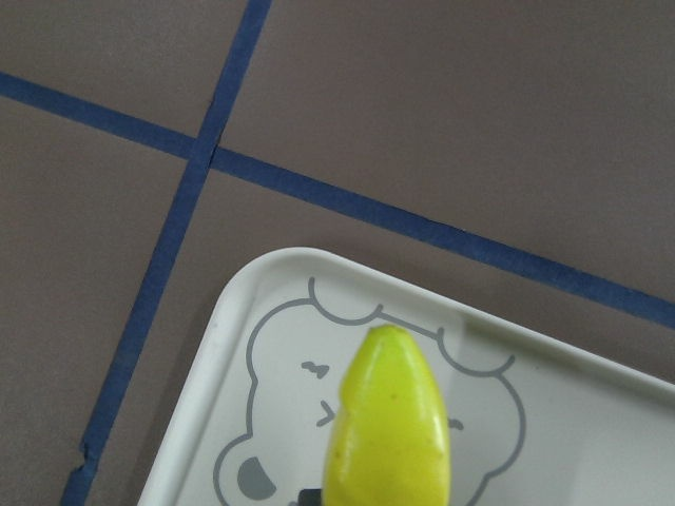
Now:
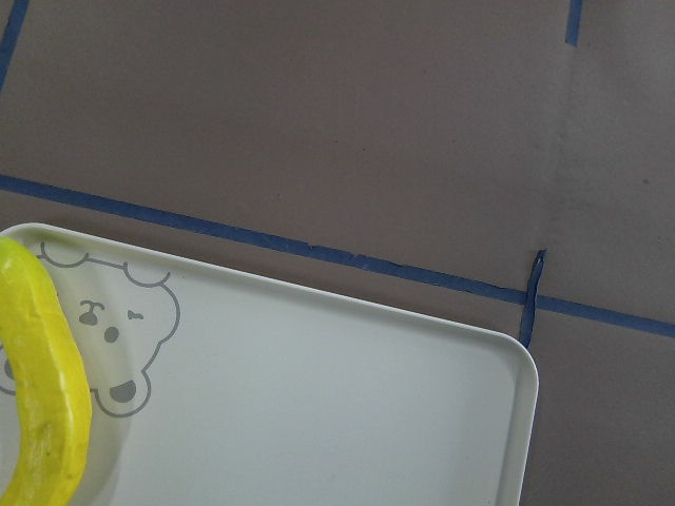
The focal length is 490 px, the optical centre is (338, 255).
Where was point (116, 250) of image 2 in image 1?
[431, 307]
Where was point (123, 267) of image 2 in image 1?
[437, 336]
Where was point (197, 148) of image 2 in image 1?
[576, 142]
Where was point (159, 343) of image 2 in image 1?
[488, 476]
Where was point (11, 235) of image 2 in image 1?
[271, 263]
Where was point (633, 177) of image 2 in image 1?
out of view
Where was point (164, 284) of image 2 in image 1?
[502, 374]
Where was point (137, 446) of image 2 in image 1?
out of view
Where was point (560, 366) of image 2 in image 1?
out of view
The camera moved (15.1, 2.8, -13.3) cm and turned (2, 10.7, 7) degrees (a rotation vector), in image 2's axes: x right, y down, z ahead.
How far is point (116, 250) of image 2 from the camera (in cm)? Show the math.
Same point in image 1: (431, 307)
Lens distortion: small
Corrected for the turn = (431, 307) rotated by (-2, -10.7, -7) degrees = (345, 317)
Disparity in x = 345 - 116 = 229 px
Pixels from centre = 345 - 338 = 7 px
Depth = (focal length × move right - pixels from centre × move ahead) / disparity = (490 × 15.1 - 7 × (-13.3)) / 229 = (7399 - (-93.1)) / 229 = 7492.1 / 229 = 32.7 cm
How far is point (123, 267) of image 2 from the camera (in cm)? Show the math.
Same point in image 1: (437, 336)
Lens distortion: small
Corrected for the turn = (437, 336) rotated by (-2, -10.7, -7) degrees = (355, 345)
Disparity in x = 355 - 123 = 232 px
Pixels from centre = 355 - 338 = 17 px
Depth = (focal length × move right - pixels from centre × move ahead) / disparity = (490 × 15.1 - 17 × (-13.3)) / 232 = (7399 - (-226.1)) / 232 = 7625.1 / 232 = 32.9 cm
